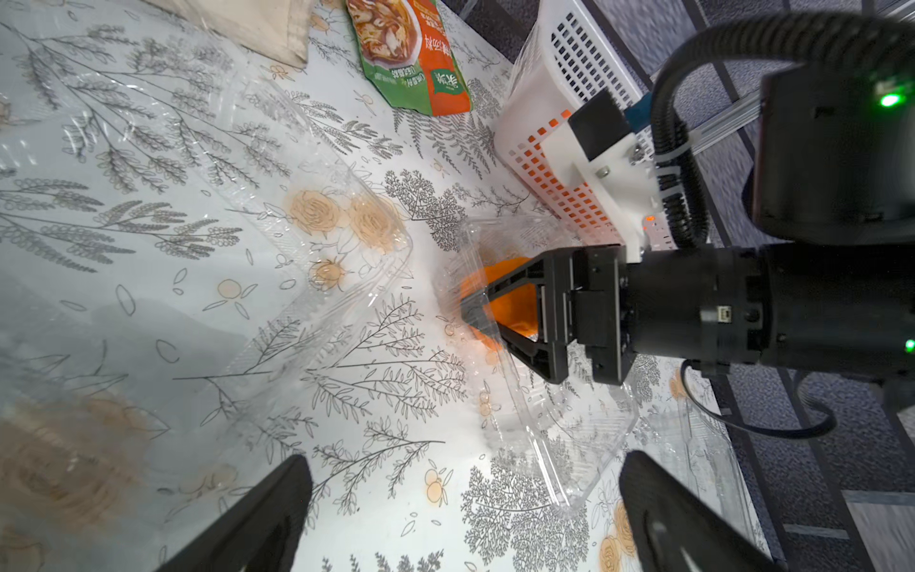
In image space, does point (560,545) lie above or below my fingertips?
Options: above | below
below

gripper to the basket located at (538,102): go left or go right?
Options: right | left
right

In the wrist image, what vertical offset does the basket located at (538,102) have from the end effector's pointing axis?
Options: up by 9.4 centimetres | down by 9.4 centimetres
up by 9.4 centimetres

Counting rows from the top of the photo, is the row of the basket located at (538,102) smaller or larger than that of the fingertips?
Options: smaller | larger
smaller

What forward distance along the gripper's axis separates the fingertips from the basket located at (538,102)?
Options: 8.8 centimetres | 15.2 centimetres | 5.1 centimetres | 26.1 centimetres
26.1 centimetres

